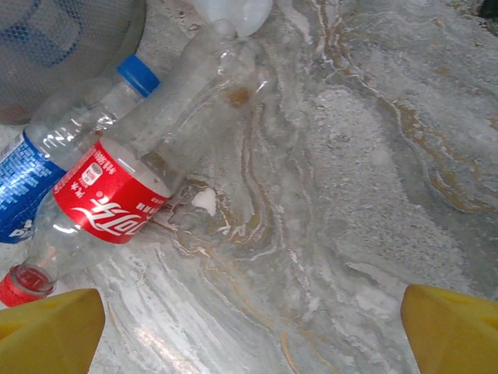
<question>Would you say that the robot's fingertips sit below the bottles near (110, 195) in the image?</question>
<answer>yes</answer>
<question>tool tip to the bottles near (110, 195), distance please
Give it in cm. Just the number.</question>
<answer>13.1</answer>
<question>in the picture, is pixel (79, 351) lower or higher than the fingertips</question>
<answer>lower</answer>
